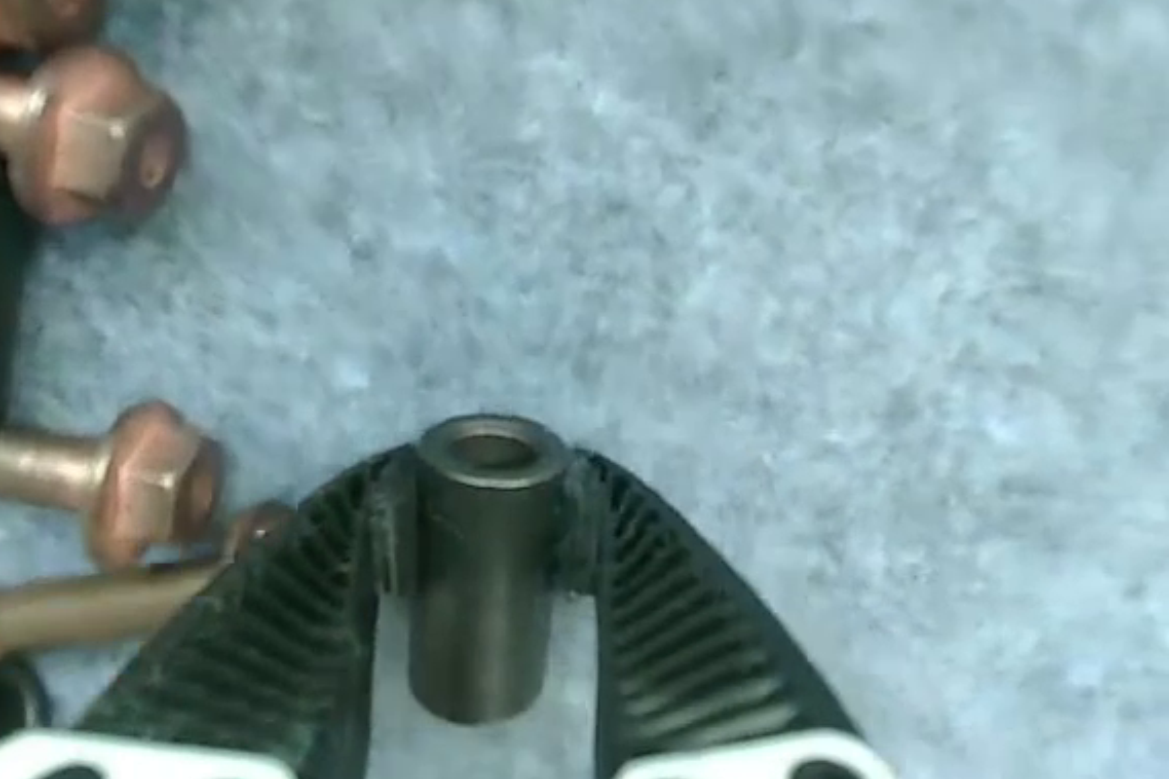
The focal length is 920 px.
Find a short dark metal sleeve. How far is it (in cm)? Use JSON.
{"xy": [492, 473], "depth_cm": 10.5}
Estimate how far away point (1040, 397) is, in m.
0.113
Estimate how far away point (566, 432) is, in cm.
11.8
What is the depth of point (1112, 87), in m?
0.100
